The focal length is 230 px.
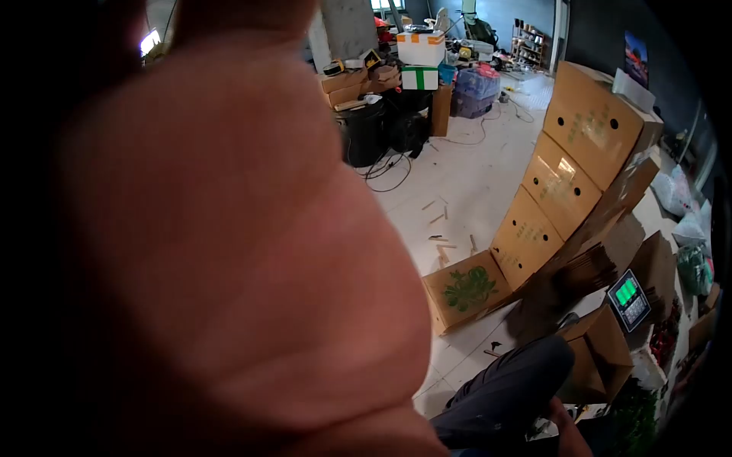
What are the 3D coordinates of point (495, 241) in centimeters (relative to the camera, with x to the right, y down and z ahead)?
(44.9, 4.0, 77.5)

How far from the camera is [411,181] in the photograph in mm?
1304

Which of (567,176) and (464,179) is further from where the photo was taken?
(464,179)

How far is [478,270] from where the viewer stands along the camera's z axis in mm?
775

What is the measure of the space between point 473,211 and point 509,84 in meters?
2.062

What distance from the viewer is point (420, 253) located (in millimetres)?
1044

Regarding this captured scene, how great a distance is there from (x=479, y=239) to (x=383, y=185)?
60.2cm

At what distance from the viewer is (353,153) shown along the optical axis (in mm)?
1328

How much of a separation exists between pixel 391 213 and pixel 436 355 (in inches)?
29.09

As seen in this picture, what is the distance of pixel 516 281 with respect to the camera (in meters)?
0.674

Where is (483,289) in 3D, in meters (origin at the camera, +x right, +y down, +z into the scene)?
(0.384, 0.206, 0.733)

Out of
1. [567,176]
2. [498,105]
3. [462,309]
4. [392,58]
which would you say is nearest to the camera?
[567,176]

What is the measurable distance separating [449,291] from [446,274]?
0.063 metres

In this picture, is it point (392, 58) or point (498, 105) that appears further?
point (498, 105)

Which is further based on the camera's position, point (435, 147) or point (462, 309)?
point (435, 147)

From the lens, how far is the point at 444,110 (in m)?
1.349

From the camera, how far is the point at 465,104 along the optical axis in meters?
1.541

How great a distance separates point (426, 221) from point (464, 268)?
0.407 meters

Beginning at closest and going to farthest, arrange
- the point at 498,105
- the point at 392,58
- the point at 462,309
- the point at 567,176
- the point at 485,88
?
the point at 567,176
the point at 462,309
the point at 392,58
the point at 485,88
the point at 498,105

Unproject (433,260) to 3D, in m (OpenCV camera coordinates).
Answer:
(0.272, 0.133, 1.022)

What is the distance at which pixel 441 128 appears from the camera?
1470 mm

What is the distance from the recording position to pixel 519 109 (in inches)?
64.01

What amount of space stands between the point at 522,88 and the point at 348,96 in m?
2.231
